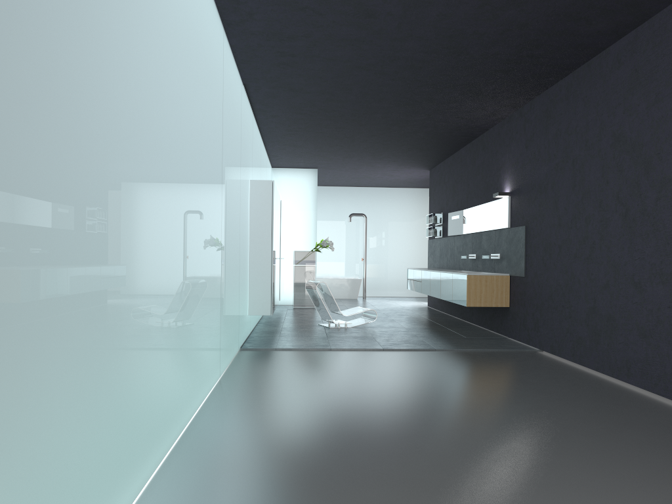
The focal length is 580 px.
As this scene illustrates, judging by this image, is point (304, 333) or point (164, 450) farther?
point (304, 333)

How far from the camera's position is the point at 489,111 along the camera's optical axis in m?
9.71

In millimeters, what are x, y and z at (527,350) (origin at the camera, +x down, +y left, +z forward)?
(1263, -2828, 8600)

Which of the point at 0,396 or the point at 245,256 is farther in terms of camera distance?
the point at 245,256

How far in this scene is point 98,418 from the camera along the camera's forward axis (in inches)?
100

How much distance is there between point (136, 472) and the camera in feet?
10.3

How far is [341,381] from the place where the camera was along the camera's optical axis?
627cm

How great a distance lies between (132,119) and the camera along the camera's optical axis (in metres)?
2.99

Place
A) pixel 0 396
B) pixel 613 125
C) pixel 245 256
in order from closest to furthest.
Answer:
1. pixel 0 396
2. pixel 613 125
3. pixel 245 256

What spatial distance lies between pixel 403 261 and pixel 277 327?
990cm

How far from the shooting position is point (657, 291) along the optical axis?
226 inches

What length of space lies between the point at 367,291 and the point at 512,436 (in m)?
15.6

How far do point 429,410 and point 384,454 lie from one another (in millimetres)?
1267

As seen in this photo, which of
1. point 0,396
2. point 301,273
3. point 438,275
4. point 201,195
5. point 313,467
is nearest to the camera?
point 0,396

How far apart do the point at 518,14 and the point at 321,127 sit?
559cm

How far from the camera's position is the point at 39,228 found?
1.95 metres

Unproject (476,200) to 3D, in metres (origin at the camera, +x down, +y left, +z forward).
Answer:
(-1.30, -2.84, 11.80)

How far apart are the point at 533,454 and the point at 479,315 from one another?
25.1 ft

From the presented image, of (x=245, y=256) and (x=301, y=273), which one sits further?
(x=301, y=273)

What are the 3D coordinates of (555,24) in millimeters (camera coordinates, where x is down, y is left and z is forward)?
(-2515, -2300, 6096)

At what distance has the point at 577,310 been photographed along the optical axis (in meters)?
7.39

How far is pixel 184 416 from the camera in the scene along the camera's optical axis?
14.6ft

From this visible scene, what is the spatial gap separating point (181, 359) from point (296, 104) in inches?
240
